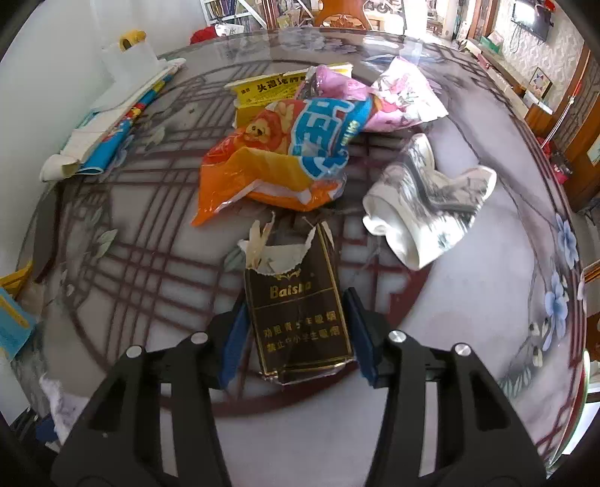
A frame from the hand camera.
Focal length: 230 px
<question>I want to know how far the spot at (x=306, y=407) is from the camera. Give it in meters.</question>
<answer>0.103 m from the camera.</answer>
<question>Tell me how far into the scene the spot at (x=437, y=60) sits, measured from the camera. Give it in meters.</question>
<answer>0.273 m, roughly.</answer>
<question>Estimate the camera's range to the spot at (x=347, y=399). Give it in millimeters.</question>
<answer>That's 103 mm.</answer>
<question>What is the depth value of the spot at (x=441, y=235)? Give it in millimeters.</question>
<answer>96 mm or so.</answer>
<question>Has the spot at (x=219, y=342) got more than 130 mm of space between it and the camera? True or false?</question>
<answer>false</answer>
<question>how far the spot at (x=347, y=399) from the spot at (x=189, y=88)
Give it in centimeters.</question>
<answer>About 40.1 cm, straight-line.</answer>
